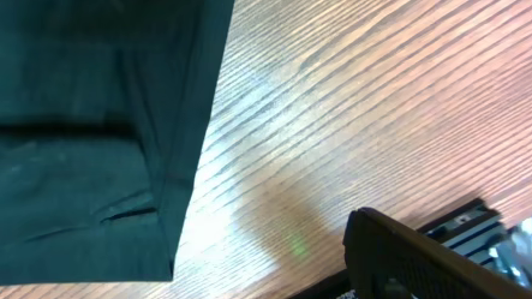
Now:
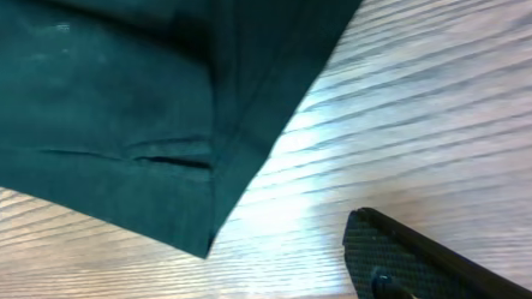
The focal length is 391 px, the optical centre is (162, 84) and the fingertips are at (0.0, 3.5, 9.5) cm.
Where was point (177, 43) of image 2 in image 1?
[112, 132]
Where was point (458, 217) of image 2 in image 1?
[319, 187]
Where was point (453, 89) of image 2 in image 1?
[284, 111]
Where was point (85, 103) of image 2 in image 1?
[54, 193]
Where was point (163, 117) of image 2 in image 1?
[113, 185]
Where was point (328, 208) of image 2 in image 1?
[243, 210]
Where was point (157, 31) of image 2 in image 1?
[97, 128]
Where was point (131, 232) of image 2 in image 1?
[109, 283]
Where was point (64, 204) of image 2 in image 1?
[48, 281]
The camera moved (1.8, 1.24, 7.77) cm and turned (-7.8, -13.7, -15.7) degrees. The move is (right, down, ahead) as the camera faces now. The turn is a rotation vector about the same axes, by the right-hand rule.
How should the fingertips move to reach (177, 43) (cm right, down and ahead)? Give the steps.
Same point in image 1: (112, 132)
Lens distortion: small
Corrected for the turn = (112, 132) rotated by (7.8, 13.7, 15.7) degrees = (201, 76)
Parallax in y = 76 - 43 = 33 px
Pixels from centre = 76 - 84 = -8 px
Depth = (focal length × move down - pixels from centre × move ahead) / parallax = (391 × 1.24 - (-8) × 7.77) / 33 = (484.84 - (-62.16)) / 33 = 547 / 33 = 16.6 cm
Right of the camera = (x - centre x) × depth / focal length = (177 - 162) × 16.6 / 391 = 0.6 cm
Down from the camera = (y - centre y) × depth / focal length = (43 - 84) × 16.6 / 391 = -1.7 cm
From the fingertips = (right, down, depth) - fingertips = (0.6, -1.7, 16.6) - (0.0, 3.5, 9.5) = (0.6, -5.2, 7.1) cm
Between the fingers? no
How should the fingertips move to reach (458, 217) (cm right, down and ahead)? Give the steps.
Same point in image 1: (319, 187)
Lens distortion: small
Corrected for the turn = (319, 187) rotated by (7.8, 13.7, 15.7) degrees = (400, 196)
Parallax in x = 400 - 458 = -58 px
Pixels from centre = 400 - 162 = 238 px
Depth = (focal length × move right - pixels from centre × move ahead) / parallax = (391 × 1.8 - 238 × 7.77) / (-58) = (703.8 - 1849.26) / (-58) = -1145.46 / (-58) = 19.7 cm
Right of the camera ≈ 15.1 cm
Down from the camera ≈ 6.8 cm
From the fingertips = (right, down, depth) - fingertips = (15.1, 6.8, 19.7) - (0.0, 3.5, 9.5) = (15.1, 3.3, 10.2) cm
Between the fingers? no
